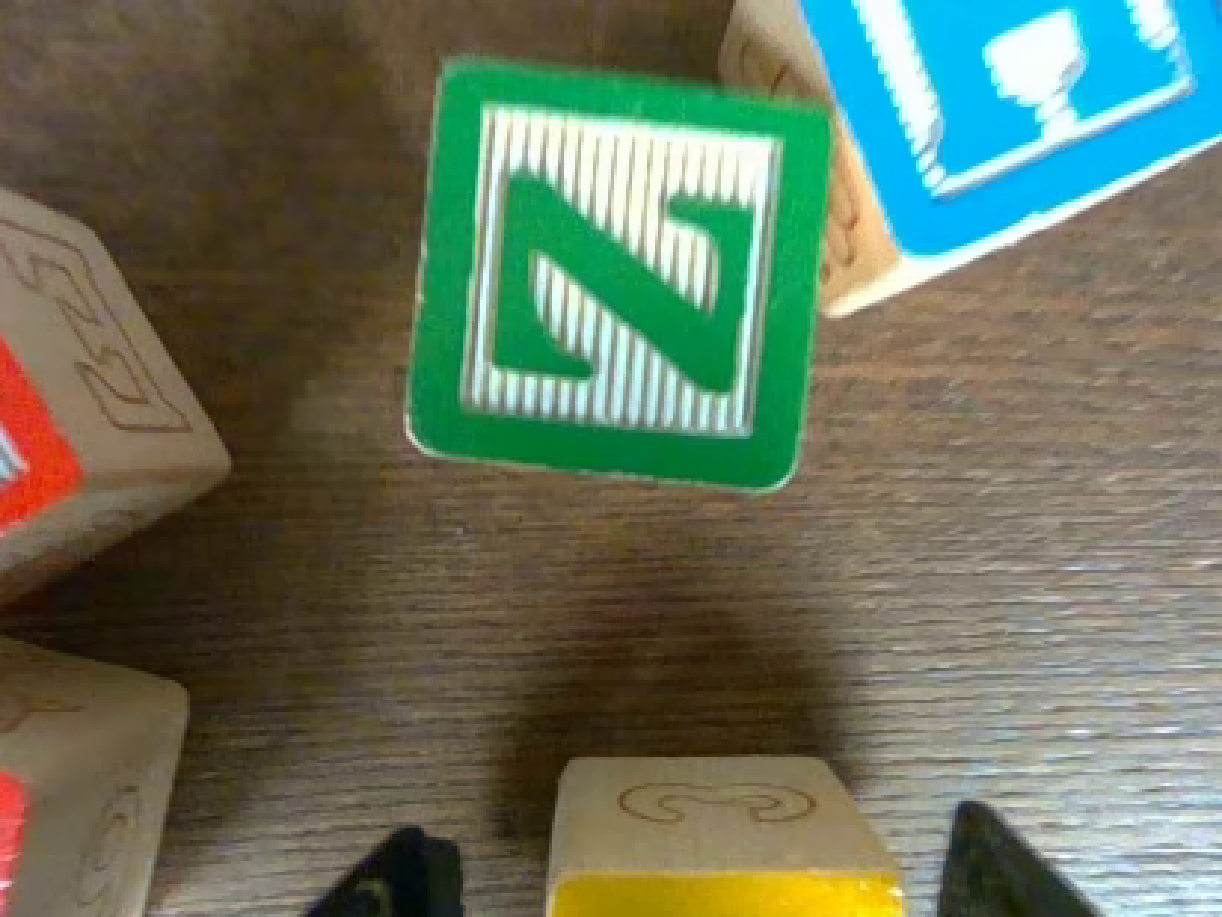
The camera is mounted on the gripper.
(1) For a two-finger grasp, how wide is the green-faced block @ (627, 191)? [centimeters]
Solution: approximately 3.0 cm
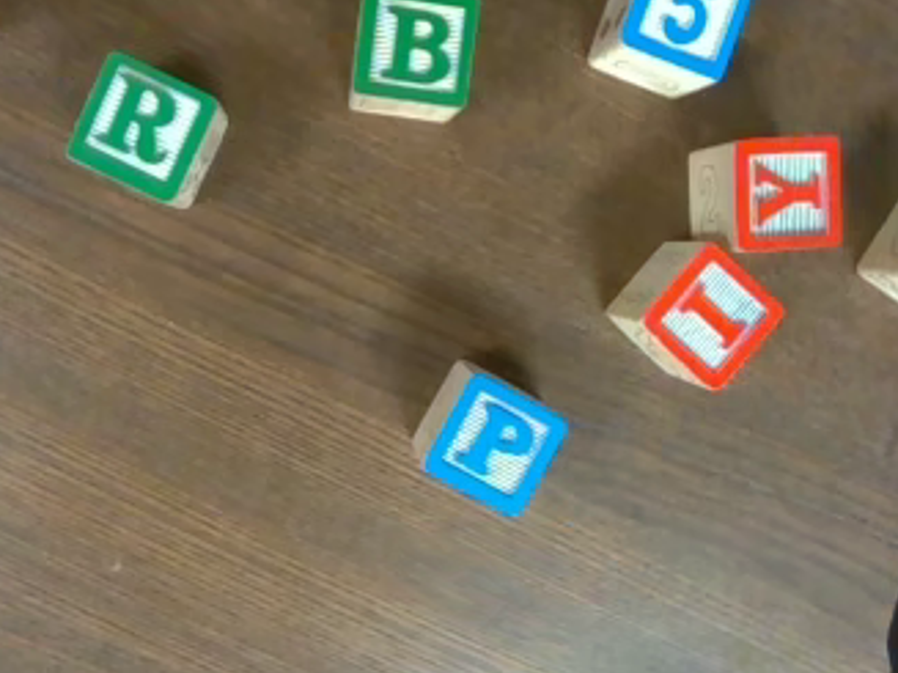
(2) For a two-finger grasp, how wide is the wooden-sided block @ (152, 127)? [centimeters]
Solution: approximately 3.3 cm
